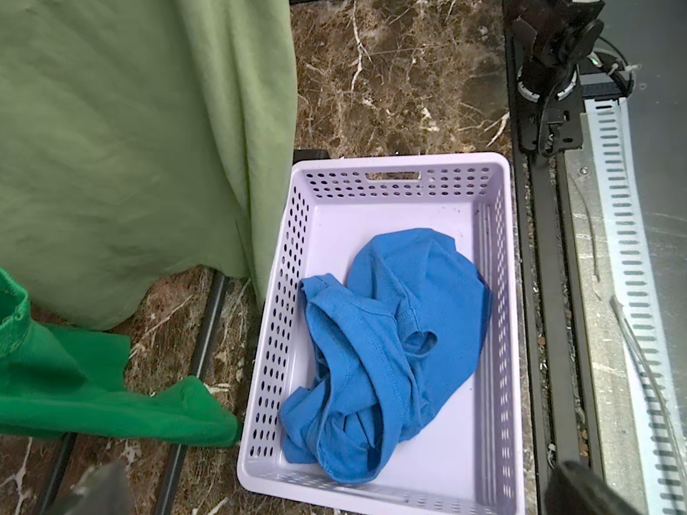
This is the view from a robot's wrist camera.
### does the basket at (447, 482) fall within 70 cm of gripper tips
Yes.

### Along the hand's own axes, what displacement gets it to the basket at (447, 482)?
Right by 11.6 cm; down by 31.3 cm; forward by 22.0 cm.

